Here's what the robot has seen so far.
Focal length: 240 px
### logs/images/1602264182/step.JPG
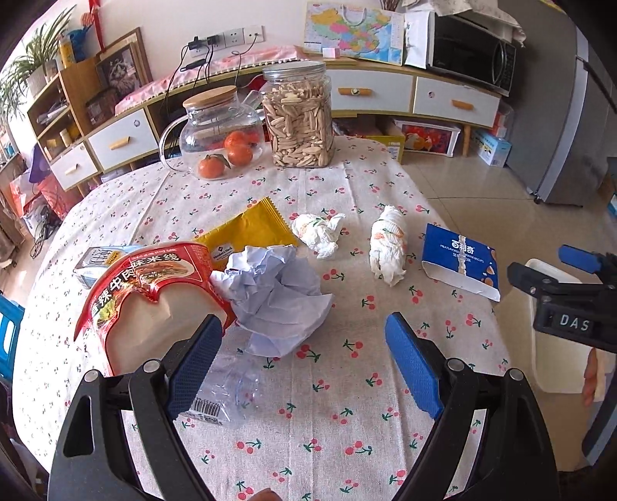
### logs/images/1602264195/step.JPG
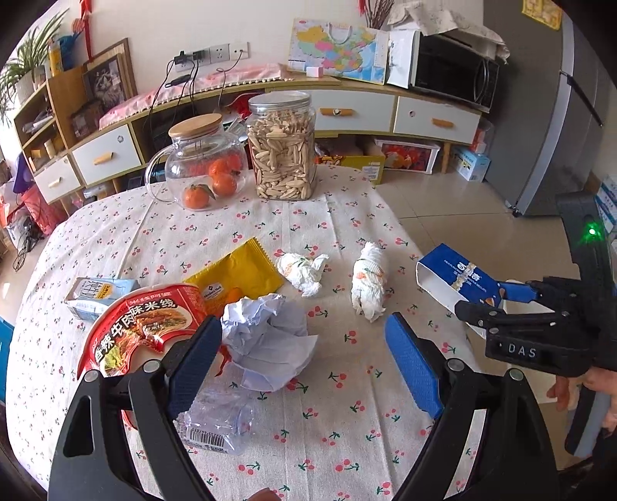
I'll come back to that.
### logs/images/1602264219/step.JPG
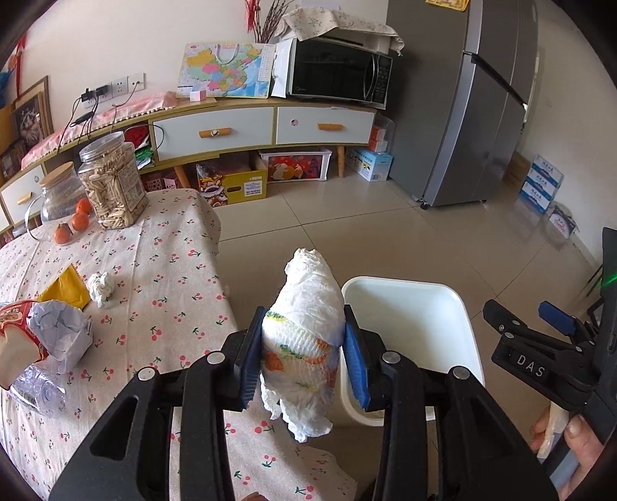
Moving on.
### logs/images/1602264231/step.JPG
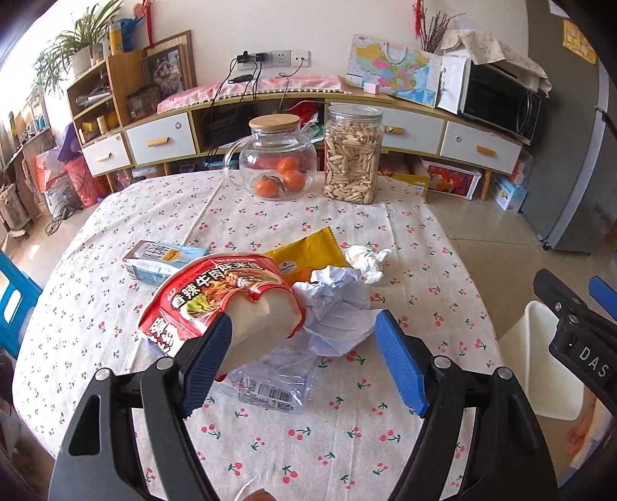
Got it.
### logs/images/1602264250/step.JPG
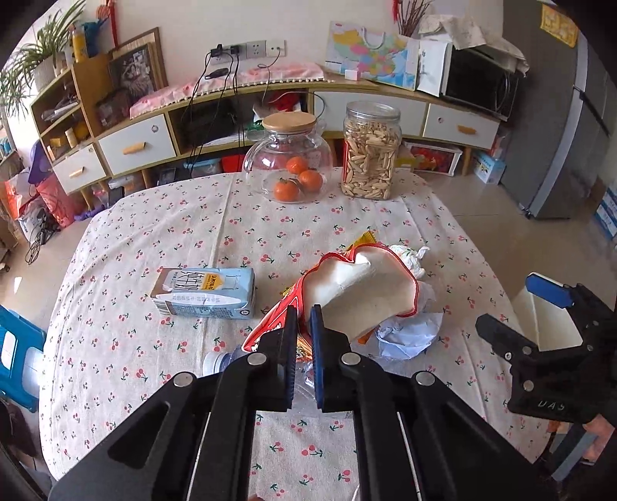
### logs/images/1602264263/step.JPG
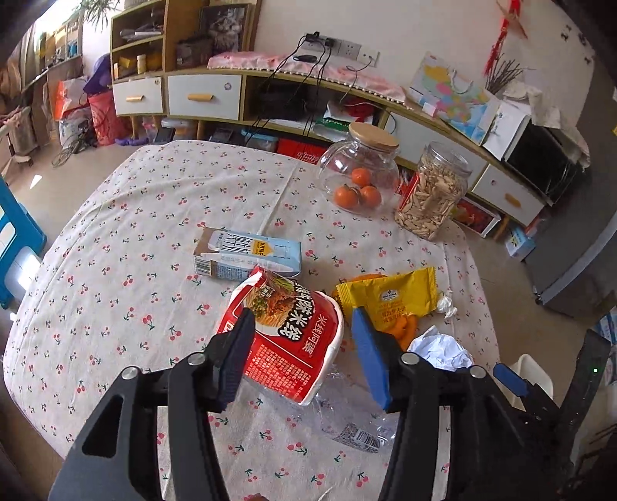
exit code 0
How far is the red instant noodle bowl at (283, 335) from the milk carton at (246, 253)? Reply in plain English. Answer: It comes to 12.1 cm.
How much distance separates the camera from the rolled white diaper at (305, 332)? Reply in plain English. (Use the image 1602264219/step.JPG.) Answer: Close to 8.8 cm.
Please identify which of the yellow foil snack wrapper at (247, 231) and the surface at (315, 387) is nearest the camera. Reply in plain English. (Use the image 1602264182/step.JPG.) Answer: The surface at (315, 387) is nearer the lens.
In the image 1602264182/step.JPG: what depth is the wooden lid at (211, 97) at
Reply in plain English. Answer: Close to 25.3 cm.
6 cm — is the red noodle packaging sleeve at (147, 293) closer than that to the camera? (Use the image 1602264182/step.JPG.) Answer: no
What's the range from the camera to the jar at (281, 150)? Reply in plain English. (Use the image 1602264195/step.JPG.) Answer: Somewhere near 29.6 cm.
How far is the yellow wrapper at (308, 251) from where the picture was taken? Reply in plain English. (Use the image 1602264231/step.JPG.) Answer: That's 27.3 cm.
